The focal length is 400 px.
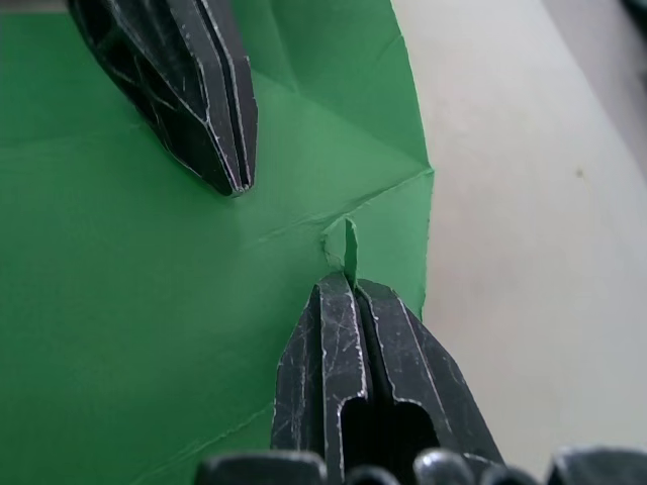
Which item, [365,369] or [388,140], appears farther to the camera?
[388,140]

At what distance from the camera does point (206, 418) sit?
89mm

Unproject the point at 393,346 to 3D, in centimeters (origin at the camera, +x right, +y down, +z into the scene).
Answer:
(1.2, 1.8, 6.7)

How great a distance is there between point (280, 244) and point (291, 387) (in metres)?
0.059

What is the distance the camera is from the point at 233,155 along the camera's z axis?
10.4 centimetres

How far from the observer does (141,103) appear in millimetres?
103

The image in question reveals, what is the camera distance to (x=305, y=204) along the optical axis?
0.123 metres

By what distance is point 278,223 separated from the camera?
0.118 m

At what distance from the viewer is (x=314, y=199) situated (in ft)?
0.411

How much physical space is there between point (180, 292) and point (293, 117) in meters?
0.070

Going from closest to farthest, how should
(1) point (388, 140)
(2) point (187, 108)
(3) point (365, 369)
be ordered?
1. (3) point (365, 369)
2. (2) point (187, 108)
3. (1) point (388, 140)

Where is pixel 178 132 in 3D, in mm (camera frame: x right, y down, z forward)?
(-38, -28, 103)

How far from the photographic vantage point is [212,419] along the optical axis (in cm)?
9.0

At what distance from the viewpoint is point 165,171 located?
11.1 centimetres

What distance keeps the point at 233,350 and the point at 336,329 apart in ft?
0.130

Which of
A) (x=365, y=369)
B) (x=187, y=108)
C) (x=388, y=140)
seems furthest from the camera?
(x=388, y=140)

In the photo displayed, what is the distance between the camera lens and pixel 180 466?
8.4cm

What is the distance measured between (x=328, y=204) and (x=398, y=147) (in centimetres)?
4.3

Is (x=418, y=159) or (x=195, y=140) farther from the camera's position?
(x=418, y=159)

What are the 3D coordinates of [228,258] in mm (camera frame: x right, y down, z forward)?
(-26, 5, 109)

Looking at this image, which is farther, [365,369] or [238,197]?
[238,197]

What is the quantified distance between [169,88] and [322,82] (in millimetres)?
63
